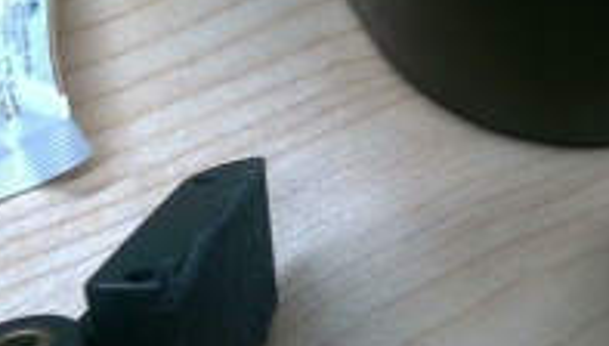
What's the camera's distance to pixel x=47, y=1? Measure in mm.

132

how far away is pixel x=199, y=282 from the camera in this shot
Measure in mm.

73

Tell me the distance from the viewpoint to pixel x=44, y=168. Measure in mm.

123

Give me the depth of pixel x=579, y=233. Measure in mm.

102

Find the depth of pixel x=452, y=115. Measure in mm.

117

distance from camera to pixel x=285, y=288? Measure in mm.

106

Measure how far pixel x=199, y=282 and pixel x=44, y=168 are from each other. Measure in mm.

60

